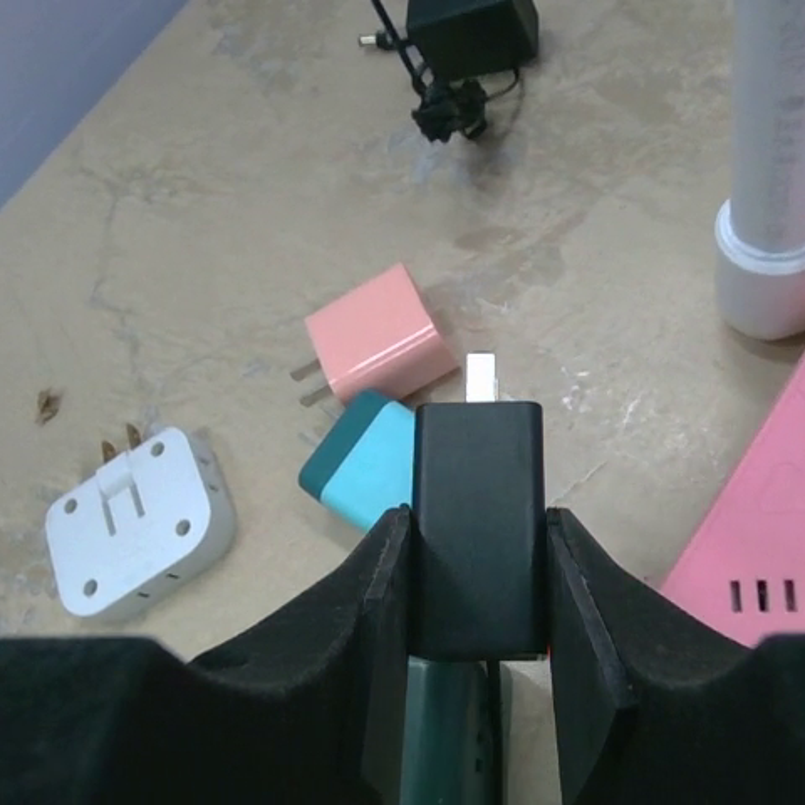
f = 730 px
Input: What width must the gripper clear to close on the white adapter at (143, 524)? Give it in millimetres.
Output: Approximately 67 mm.
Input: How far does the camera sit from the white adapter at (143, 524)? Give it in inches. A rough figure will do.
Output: Close to 10 in.
